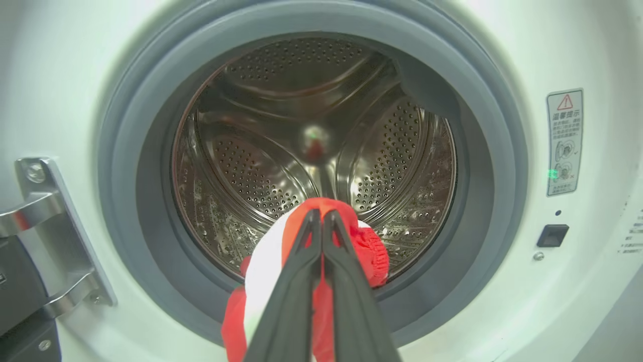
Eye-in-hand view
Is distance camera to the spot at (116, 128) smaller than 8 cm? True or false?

false

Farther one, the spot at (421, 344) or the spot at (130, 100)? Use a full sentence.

Checking the spot at (421, 344) against the spot at (130, 100), the farther from the camera turns out to be the spot at (421, 344).

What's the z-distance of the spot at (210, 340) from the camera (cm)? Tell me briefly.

The depth of the spot at (210, 340) is 28.1 cm.

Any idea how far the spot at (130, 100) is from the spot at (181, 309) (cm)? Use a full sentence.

The distance separating the spot at (130, 100) and the spot at (181, 309) is roughly 22.0 cm.

